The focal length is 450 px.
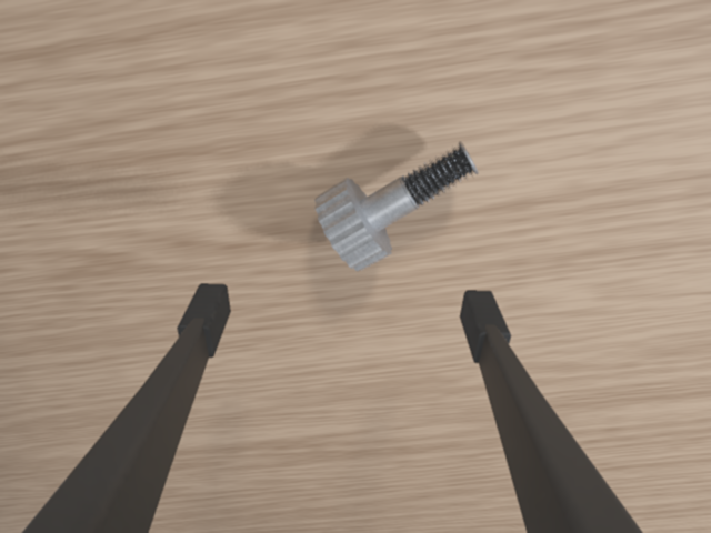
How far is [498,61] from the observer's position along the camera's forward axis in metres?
0.183

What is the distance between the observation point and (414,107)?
192mm

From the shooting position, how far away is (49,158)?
0.665ft

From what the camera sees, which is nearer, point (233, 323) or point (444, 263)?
point (444, 263)

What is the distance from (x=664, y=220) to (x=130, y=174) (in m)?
0.255

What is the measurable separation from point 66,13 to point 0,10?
24mm

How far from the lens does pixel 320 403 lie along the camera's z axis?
11.44 inches

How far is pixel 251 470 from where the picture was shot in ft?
1.076

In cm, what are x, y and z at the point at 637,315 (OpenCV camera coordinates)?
(15.7, 2.8, 25.4)

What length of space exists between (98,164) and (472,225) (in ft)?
0.578

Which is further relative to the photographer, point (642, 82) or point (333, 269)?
point (333, 269)

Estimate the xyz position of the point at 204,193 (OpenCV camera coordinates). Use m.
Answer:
(-0.070, -0.034, 0.212)

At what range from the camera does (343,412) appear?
0.969ft

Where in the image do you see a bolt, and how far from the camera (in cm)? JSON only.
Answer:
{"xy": [382, 208], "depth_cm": 18.8}

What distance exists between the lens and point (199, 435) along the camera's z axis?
0.307m

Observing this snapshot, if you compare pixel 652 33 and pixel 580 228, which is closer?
pixel 652 33

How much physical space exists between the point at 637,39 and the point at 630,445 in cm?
26.7

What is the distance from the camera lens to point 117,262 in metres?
0.232
